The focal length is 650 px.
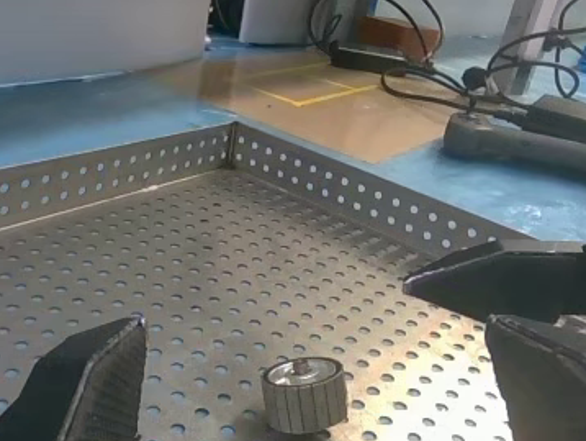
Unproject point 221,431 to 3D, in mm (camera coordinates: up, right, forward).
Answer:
(-85, -29, 252)

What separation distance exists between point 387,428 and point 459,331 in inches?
3.99

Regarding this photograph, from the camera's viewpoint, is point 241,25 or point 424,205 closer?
point 424,205

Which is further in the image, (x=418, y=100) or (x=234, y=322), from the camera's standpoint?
(x=418, y=100)

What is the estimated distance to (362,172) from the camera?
467 mm

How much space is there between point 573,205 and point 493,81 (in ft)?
1.292

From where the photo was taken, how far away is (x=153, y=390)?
267mm

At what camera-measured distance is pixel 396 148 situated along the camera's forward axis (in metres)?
0.650

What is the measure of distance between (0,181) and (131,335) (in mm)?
330

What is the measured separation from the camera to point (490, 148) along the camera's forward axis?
66.3cm

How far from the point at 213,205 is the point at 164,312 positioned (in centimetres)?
14.9

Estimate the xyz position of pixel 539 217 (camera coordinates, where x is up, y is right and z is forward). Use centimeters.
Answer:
(0.1, 19.5, 52.9)

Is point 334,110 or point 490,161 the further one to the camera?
point 334,110

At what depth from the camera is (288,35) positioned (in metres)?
1.091

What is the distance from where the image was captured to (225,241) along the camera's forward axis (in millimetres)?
408

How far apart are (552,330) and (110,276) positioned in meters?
0.294

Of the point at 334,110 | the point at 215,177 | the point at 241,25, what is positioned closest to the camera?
the point at 215,177

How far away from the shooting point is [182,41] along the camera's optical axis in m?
0.853

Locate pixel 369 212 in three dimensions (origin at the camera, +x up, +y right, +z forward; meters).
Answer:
(0.005, 0.053, 0.467)

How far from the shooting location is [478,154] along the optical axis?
666 mm

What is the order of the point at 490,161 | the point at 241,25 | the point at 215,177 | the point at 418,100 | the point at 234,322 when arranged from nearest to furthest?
the point at 234,322
the point at 215,177
the point at 490,161
the point at 418,100
the point at 241,25

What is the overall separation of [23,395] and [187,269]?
29.7 cm

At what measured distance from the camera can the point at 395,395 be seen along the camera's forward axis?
0.293 m
